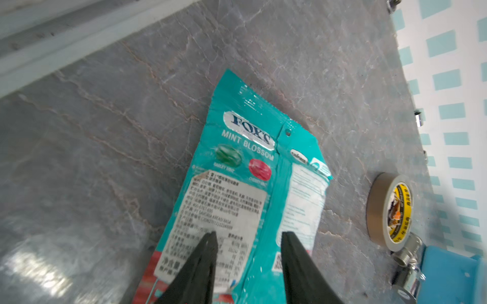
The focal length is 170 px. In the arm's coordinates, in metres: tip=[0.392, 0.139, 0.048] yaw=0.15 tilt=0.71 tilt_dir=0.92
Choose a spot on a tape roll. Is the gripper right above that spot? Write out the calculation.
Tape roll: at (389, 203)
Where the gripper would land: (238, 236)
Error right in the image: about 0.253 m
Error up in the image: about -0.026 m, ignoring height (the point only appears above the landing spot because of the viewpoint)
Image right, in the arm's axes = (cos(yaw), sin(yaw)) = (cos(0.15), sin(0.15)) = (0.989, 0.149)
Image up, in the arm's axes = (-sin(yaw), cos(yaw)) = (-0.149, 0.989)
Move = error right * image right + error up * image up = 0.253 * (0.989, 0.149) + (-0.026) * (-0.149, 0.989) = (0.254, 0.012) m
Goal = tip + move = (0.392, 0.139) + (0.254, 0.012) = (0.646, 0.151) m
Distance to move = sqrt(0.254^2 + 0.012^2) = 0.254 m
Lined up (within 0.02 m)? 0.254 >= 0.02, so no
